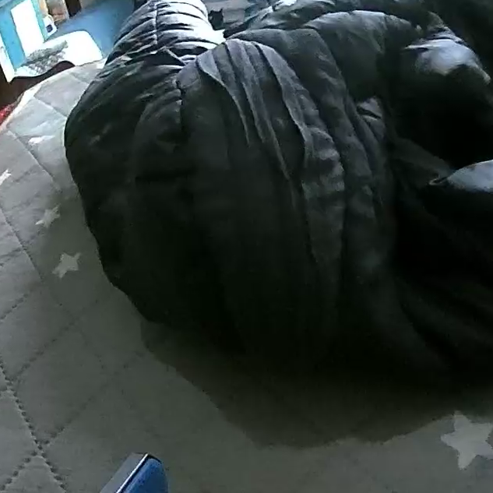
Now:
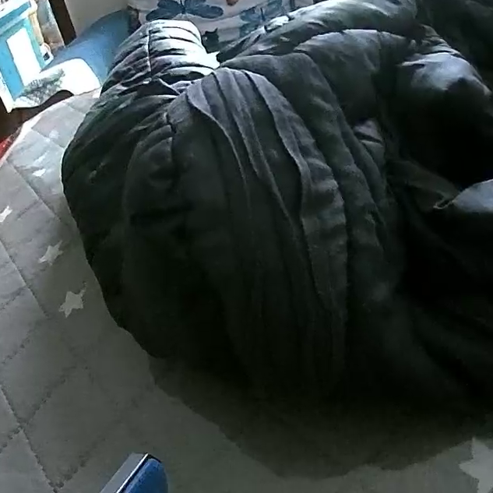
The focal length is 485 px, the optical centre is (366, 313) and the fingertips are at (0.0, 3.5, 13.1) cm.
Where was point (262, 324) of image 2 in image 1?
[257, 287]
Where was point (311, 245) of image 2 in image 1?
[310, 211]
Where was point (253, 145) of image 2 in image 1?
[259, 112]
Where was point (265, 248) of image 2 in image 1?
[265, 211]
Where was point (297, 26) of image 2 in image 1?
[307, 4]
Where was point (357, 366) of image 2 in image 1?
[345, 339]
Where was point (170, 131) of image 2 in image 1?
[179, 94]
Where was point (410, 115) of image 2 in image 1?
[411, 97]
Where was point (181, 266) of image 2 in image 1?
[181, 229]
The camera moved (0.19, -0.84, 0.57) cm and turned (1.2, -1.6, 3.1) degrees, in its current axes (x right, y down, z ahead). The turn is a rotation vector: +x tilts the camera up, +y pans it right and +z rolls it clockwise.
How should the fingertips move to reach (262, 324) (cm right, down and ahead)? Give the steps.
Same point in image 1: (257, 287)
Lens distortion: small
Corrected for the turn = (257, 287) rotated by (-1.2, 1.6, -3.1) degrees = (270, 303)
Shift in y = 303 − 324 = -21 px
Pixels from centre = 303 − 313 = -10 px
Depth = (focal length × move down − pixels from centre × move ahead) / shift = (485 × (-0.84) − (-10) × 0.57) / (-21) = (-407.4 − (-5.7)) / (-21) = -401.7 / (-21) = 19.1 cm
Right of the camera = (x − centre x) × depth / focal length = (262 − 366) × 19.1 / 485 = -4.1 cm
Down from the camera = (y − centre y) × depth / focal length = (324 − 313) × 19.1 / 485 = 0.4 cm
Offset = (right, down, depth) − fingertips = (-4.1, 0.4, 19.1) − (0.0, 3.5, 13.1) = (-4.1, -3.1, 6.0) cm
Between the fingers? no
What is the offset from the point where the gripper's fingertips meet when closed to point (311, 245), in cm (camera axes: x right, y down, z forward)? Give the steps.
Same point in image 1: (310, 211)
Lens distortion: too large to triangulate
Estimated depth ≈ 18.3 cm
Right of the camera = (x − centre x) × depth / focal length = (311 − 366) × 18.3 / 485 = -2.1 cm
Down from the camera = (y − centre y) × depth / focal length = (245 − 313) × 18.3 / 485 = -2.6 cm
Offset = (right, down, depth) − fingertips = (-2.1, -2.6, 18.3) − (0.0, 3.5, 13.1) = (-2.1, -6.1, 5.2) cm
Between the fingers? no
